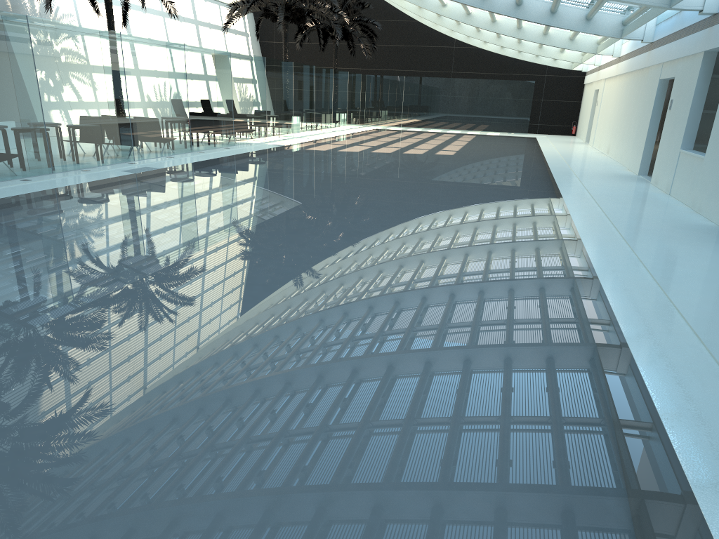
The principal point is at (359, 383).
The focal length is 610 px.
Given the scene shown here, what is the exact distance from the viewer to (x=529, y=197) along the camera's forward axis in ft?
38.8

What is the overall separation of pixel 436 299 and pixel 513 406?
2.13 meters

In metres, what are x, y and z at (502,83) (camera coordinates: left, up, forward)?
(-7.70, 16.15, 32.99)

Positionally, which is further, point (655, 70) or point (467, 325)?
point (655, 70)

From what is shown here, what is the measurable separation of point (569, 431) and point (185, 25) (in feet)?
103

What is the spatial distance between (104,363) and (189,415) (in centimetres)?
99

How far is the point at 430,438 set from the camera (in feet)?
10.9

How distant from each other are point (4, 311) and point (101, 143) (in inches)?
387

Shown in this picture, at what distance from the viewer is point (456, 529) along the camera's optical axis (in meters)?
2.62

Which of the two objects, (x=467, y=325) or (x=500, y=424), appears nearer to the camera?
(x=500, y=424)

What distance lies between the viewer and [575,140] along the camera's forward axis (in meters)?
30.1

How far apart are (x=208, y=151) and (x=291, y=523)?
1669 cm

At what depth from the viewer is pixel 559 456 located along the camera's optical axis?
320 cm

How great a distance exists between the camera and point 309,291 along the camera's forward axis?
5.67m

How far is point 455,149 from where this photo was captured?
22172 millimetres

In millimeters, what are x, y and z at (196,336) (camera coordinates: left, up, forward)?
(1204, 347, 4533)

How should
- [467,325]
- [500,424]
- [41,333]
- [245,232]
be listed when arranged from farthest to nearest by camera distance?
[245,232] → [467,325] → [41,333] → [500,424]

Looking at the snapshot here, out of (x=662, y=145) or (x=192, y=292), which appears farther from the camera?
(x=662, y=145)

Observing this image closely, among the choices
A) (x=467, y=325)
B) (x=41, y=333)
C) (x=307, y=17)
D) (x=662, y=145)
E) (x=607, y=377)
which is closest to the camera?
(x=607, y=377)

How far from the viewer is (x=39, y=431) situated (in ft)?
10.5

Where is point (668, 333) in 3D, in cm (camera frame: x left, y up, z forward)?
(-251, 41, 497)

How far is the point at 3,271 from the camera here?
231 inches

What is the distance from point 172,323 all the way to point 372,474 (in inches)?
98.7
